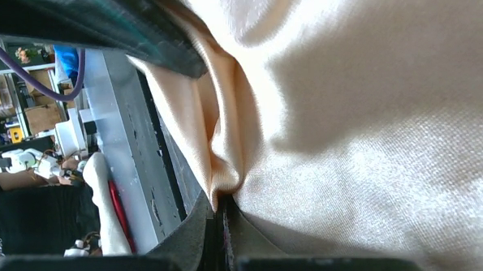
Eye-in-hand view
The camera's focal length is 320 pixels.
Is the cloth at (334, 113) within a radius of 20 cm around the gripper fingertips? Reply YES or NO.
YES.
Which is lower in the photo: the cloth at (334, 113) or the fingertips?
The fingertips.
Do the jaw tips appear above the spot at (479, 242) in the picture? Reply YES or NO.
YES.
